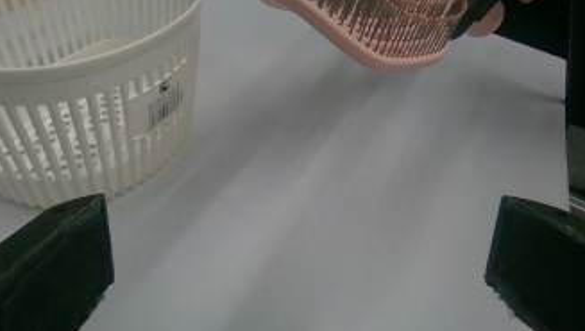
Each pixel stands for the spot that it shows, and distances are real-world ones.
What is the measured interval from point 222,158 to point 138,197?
6.5 cm

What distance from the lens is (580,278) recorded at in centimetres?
7.1

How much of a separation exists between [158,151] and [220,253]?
0.07 m

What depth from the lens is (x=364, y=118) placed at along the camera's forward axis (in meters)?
0.34

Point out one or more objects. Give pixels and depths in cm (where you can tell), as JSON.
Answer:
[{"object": "hairbrush", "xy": [369, 13]}, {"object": "basket", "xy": [54, 93], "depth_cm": 15.7}]

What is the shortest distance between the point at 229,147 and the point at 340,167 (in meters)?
0.08

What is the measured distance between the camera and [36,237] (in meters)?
0.06

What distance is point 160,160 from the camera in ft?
0.80

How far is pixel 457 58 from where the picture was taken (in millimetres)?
457

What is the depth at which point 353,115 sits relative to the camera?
13.54 inches

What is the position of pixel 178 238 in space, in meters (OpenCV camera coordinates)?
(-0.068, 0.043, 0.223)

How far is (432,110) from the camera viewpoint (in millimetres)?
375

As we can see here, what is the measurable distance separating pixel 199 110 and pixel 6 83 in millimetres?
165

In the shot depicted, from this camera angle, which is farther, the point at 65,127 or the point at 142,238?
the point at 142,238

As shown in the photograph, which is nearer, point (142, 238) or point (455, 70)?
point (142, 238)

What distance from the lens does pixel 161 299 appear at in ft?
0.65

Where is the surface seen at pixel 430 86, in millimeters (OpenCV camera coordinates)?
(137, -78, 402)
